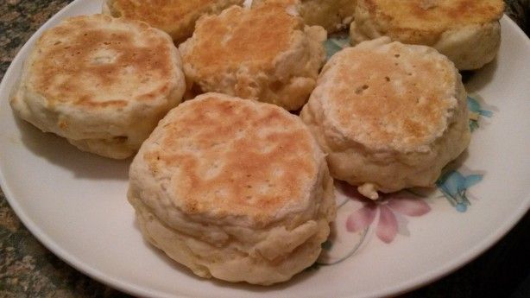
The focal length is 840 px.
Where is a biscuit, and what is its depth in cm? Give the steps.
Position in the image: (233, 190)
Edge pixels: (141, 147), (328, 233)
Size in pixels = sqrt((328 - 141)^2 + (233 - 147)^2) = 206 px
Actual size ≈ 7.3 cm
Depth = focal length * actual size / size in pixels = 840 * 7.3 / 206 = 29.8 cm
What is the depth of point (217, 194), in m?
0.292
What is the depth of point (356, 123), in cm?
31.9
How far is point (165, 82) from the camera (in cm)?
33.5
